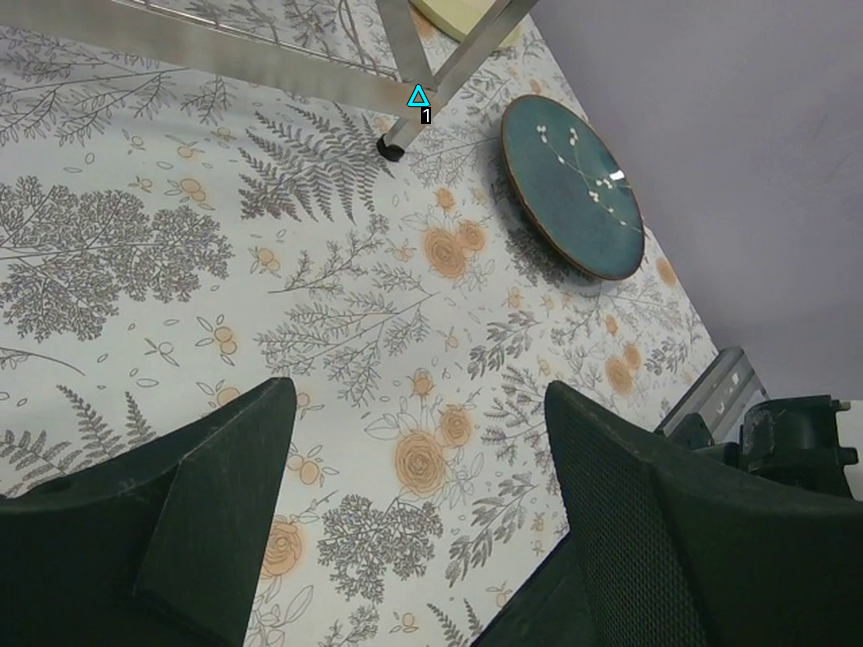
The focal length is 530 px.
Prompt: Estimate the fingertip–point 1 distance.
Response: 28.2 cm.

